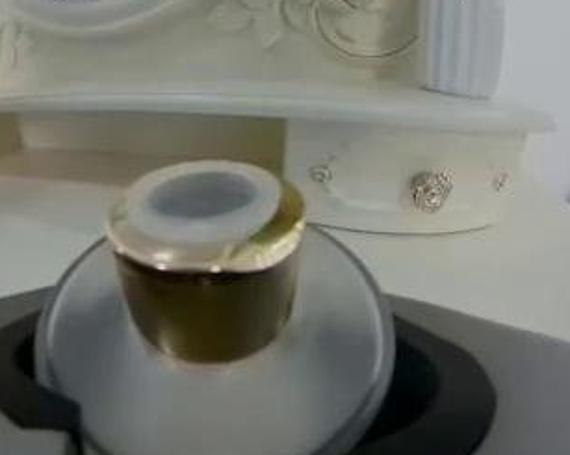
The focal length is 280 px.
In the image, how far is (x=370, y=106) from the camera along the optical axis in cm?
14.0

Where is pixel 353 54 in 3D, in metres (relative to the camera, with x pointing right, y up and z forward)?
(0.069, 0.151, 0.224)

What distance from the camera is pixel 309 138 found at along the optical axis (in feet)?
0.538

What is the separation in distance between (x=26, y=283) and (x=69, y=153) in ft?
0.701

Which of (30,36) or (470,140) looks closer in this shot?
(470,140)

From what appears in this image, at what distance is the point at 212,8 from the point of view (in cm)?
19.8

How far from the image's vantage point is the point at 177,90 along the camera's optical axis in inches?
6.25

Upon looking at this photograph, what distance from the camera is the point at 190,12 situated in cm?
19.8

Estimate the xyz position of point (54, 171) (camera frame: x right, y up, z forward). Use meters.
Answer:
(-0.247, 0.048, 0.236)

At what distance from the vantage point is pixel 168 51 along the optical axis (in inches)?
8.71

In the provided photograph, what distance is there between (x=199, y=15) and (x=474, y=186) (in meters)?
0.266

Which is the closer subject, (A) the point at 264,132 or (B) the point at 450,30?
(B) the point at 450,30

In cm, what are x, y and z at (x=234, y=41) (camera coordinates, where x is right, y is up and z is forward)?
(-4.1, 17.1, 21.9)

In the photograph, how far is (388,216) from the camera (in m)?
0.186

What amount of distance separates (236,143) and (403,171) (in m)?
0.162

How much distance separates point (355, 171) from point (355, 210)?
0.027 m

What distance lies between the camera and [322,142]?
164 millimetres

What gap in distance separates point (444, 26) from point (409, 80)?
66mm

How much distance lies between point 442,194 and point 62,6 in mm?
394

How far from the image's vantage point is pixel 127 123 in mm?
259

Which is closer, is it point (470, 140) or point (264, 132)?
point (470, 140)
